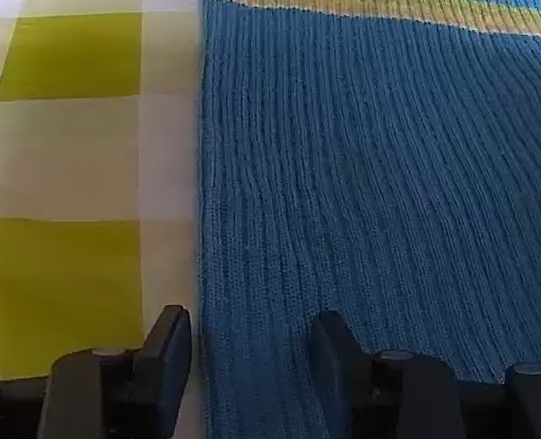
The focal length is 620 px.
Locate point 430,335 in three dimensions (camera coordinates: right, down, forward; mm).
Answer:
(46, 34, 175)

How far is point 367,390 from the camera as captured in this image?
101 mm

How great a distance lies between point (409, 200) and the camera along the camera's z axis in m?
0.202

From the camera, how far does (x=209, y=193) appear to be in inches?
7.73

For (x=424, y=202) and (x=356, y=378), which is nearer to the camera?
(x=356, y=378)

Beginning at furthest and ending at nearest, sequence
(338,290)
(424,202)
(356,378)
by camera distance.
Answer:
(424,202)
(338,290)
(356,378)

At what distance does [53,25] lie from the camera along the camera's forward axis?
248 mm

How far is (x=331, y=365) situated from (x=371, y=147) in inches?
4.60

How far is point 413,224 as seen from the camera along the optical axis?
0.196m

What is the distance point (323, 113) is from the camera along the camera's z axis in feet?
0.744

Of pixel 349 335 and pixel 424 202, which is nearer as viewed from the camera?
pixel 349 335

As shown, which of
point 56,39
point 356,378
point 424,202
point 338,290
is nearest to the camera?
point 356,378

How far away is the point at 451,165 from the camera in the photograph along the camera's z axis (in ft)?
0.707

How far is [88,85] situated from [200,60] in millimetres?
46

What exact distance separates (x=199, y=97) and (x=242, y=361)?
10.3cm

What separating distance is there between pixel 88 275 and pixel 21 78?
9.6 cm

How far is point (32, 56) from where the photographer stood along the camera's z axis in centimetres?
23.5

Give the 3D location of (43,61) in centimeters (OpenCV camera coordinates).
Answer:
(-9.1, -6.3, 23.4)

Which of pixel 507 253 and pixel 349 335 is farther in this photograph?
pixel 507 253

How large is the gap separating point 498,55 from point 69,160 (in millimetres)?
192

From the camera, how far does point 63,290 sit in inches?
6.88

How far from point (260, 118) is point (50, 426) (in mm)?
160

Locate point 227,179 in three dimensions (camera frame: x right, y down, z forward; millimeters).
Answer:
(-14, -13, 200)
